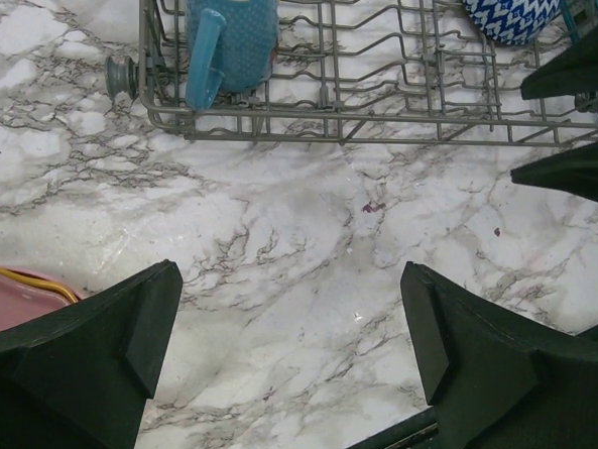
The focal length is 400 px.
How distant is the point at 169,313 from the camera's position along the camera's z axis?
144 mm

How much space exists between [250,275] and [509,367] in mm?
308

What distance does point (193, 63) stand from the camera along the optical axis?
29.4 cm

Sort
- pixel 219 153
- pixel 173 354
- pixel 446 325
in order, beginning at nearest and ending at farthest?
pixel 446 325 → pixel 173 354 → pixel 219 153

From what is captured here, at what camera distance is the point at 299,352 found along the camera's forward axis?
1.219 ft

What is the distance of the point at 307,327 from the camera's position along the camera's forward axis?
375 millimetres

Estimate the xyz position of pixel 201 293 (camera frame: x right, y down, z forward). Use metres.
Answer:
(-0.088, 0.062, 0.359)

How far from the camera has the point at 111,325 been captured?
0.330 feet

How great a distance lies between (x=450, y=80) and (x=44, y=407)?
461mm

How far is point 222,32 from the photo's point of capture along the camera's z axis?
0.957ft

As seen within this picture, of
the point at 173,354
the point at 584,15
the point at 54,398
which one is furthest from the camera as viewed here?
the point at 584,15

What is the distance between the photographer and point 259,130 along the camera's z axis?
1.252 feet

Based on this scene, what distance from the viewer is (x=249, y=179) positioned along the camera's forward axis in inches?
14.86

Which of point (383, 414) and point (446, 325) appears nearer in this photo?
point (446, 325)

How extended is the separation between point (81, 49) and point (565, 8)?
538mm

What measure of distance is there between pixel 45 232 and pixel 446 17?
1.519 ft

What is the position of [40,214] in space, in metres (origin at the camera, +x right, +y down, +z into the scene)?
(-0.220, -0.009, 0.339)

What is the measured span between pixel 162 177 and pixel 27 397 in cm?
30.9

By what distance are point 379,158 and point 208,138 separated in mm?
172

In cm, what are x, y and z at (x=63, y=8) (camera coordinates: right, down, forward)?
(-21.4, -19.6, 35.8)

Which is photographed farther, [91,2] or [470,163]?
[470,163]

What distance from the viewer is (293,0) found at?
1.295 ft

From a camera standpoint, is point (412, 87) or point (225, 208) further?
point (412, 87)
